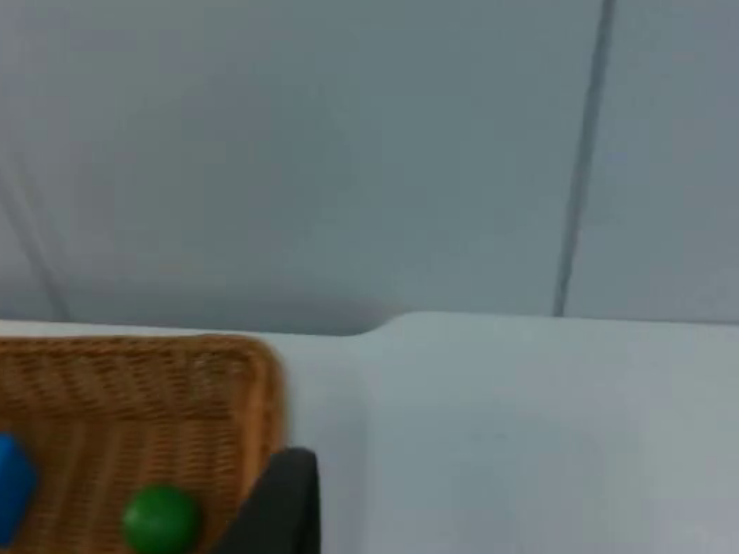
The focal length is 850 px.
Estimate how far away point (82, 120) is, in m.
0.54
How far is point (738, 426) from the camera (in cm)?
57.0
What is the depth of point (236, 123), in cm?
53.2
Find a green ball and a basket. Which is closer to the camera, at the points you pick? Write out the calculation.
Green ball: at (162, 518), depth ≈ 49.0 cm
Basket: at (113, 416), depth ≈ 58.7 cm
Compare the depths: 49.0 < 58.7
Answer: green ball
